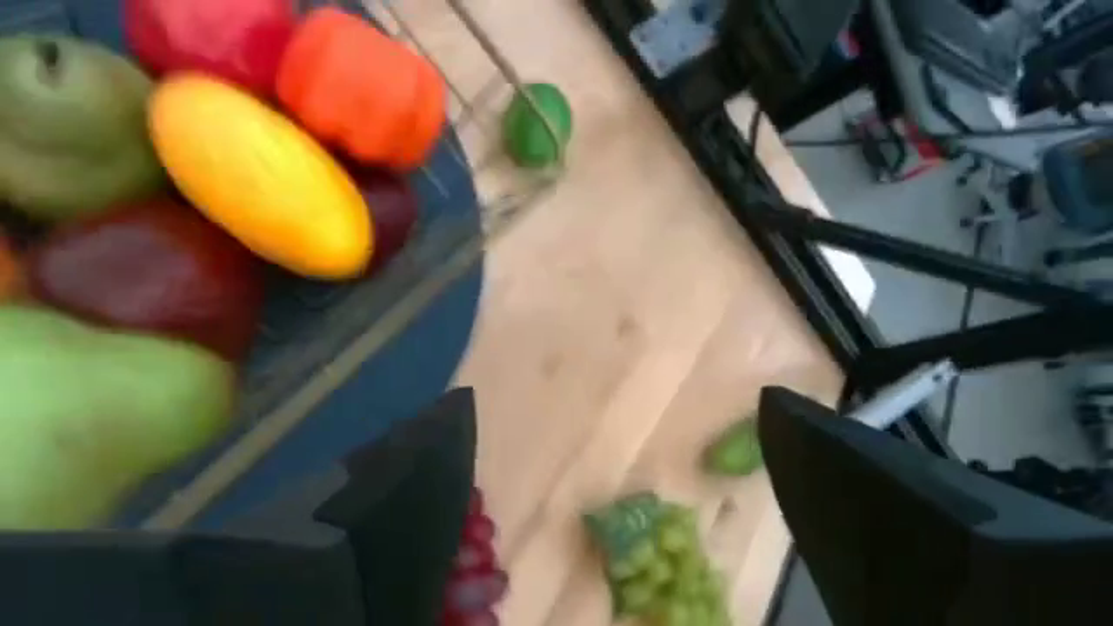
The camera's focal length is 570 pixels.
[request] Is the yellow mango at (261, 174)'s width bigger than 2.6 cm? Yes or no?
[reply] yes
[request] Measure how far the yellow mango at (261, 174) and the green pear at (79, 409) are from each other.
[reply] Estimated: 10.1 cm.
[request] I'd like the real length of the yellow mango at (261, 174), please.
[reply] Roughly 10.4 cm at its longest.
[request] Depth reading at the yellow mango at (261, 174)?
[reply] About 21.6 cm from the camera.
